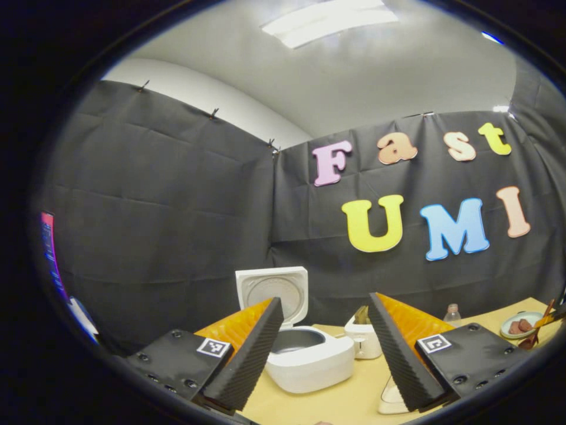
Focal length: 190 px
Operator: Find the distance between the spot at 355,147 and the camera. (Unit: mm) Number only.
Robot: 1131
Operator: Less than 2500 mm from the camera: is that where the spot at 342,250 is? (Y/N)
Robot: Y
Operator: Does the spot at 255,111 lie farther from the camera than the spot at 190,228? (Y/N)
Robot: Y
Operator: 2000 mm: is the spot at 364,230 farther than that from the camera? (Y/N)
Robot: N
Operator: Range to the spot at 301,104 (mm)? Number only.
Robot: 2476
